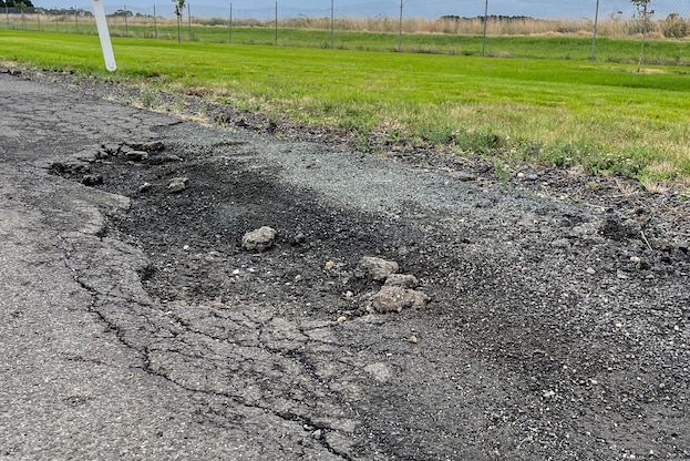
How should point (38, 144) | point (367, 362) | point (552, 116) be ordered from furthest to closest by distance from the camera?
1. point (552, 116)
2. point (38, 144)
3. point (367, 362)

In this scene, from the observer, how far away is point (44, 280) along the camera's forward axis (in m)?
3.73

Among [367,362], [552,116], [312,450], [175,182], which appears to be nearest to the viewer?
[312,450]

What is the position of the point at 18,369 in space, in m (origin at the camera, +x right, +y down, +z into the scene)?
(-1.30, 0.56, 2.84)

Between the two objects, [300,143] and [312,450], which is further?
[300,143]

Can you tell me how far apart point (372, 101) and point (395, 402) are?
8.66 metres

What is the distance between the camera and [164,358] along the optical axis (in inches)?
116

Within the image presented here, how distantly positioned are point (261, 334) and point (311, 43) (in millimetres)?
35477

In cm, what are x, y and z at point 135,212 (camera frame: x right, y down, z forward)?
(-154, -14, 517)

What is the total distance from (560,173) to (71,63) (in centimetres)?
1366

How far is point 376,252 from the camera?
4201 mm

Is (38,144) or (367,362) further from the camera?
(38,144)

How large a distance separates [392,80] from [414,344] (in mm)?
12936

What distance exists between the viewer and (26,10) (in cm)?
6164

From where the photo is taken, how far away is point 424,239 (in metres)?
4.34

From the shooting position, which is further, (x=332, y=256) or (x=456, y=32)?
(x=456, y=32)

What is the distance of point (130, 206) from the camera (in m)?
5.30

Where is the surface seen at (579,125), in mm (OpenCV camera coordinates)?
(2959, -1319, 8445)

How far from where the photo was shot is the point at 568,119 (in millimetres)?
9050

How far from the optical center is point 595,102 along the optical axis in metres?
11.4

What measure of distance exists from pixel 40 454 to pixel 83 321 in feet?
3.38

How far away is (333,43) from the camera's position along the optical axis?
1422 inches

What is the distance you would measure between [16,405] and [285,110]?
24.8ft
